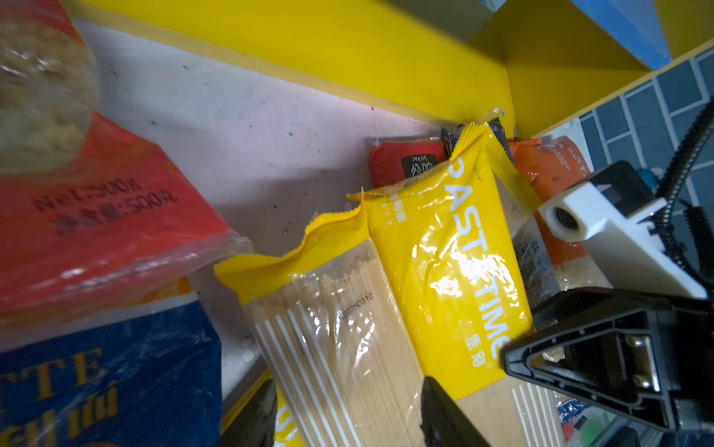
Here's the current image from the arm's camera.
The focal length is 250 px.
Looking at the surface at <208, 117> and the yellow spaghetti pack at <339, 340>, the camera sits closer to the yellow spaghetti pack at <339, 340>.
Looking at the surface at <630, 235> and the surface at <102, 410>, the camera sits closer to the surface at <102, 410>.
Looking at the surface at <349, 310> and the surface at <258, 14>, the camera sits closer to the surface at <349, 310>.
